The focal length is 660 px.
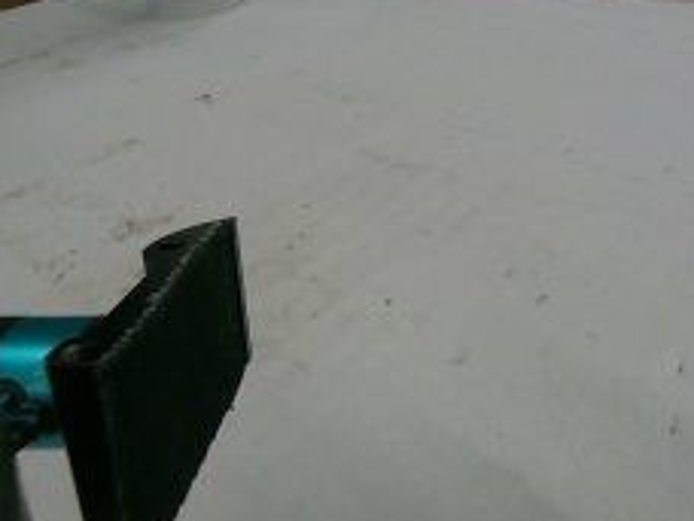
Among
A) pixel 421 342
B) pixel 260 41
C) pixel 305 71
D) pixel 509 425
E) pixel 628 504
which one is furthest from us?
pixel 260 41

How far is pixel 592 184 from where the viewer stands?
229 millimetres

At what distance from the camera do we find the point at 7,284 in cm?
23.3

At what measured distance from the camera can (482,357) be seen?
0.567 feet

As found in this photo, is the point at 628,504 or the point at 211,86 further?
the point at 211,86

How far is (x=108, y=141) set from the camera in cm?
31.3

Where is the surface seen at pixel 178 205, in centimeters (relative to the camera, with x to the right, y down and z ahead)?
(-6.3, -2.1, 25.9)

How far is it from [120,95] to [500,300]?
10.01 inches

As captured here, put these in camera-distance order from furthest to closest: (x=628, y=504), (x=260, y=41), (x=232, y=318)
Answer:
(x=260, y=41)
(x=628, y=504)
(x=232, y=318)

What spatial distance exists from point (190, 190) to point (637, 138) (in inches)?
7.02

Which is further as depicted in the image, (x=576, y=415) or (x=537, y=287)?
(x=537, y=287)

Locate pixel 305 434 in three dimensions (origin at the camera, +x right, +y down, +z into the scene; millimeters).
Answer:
(-9, 41, 163)

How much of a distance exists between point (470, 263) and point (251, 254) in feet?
0.24

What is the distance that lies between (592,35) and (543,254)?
7.85 inches

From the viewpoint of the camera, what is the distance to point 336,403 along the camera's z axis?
169 mm

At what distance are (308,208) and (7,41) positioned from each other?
33.7 centimetres

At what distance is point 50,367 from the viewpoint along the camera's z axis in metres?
0.07

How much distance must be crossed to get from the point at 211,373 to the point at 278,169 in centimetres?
18.5

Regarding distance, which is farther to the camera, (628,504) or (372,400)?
(372,400)

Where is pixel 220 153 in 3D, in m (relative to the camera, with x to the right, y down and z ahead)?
(-0.053, -0.046, 0.289)

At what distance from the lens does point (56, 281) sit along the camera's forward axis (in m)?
0.23

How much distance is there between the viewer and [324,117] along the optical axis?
0.30 m

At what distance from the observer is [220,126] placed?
1.022 feet
